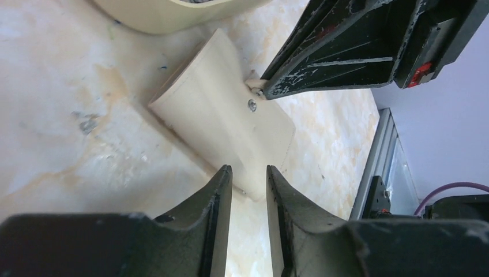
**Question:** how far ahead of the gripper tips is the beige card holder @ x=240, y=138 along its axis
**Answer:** 2.6 cm

